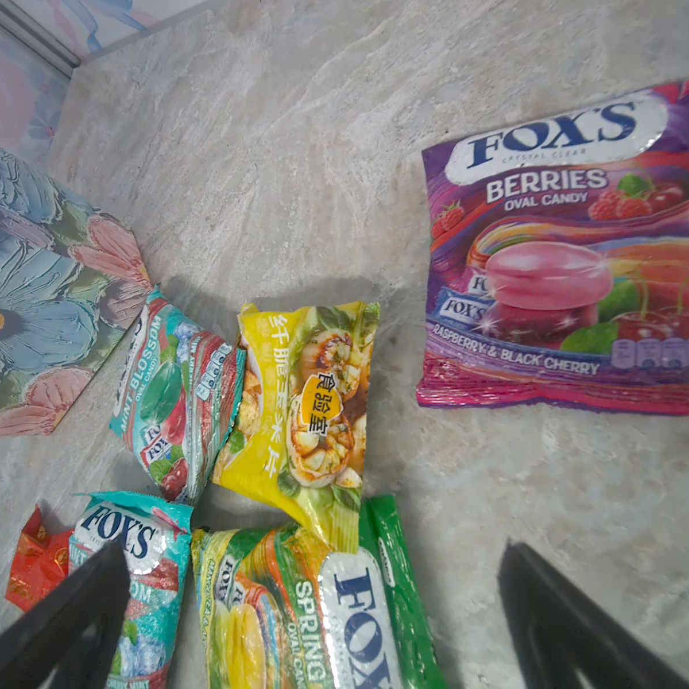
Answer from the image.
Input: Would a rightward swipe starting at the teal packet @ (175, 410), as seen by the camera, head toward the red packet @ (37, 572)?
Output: no
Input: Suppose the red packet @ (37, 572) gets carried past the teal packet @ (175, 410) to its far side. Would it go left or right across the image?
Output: right
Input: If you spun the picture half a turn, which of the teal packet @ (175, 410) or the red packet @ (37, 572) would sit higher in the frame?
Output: the red packet
